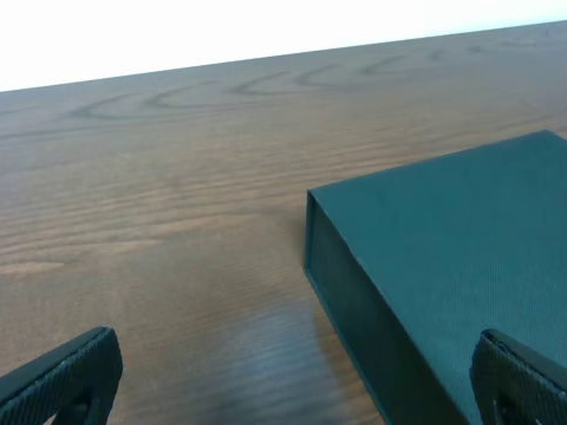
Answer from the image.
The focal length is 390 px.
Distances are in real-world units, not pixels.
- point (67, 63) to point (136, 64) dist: 3.5 in
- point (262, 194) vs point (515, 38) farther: point (515, 38)
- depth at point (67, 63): 20.8 in
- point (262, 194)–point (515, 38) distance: 24.5 in
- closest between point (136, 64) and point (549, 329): point (549, 329)
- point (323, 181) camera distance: 14.8 in
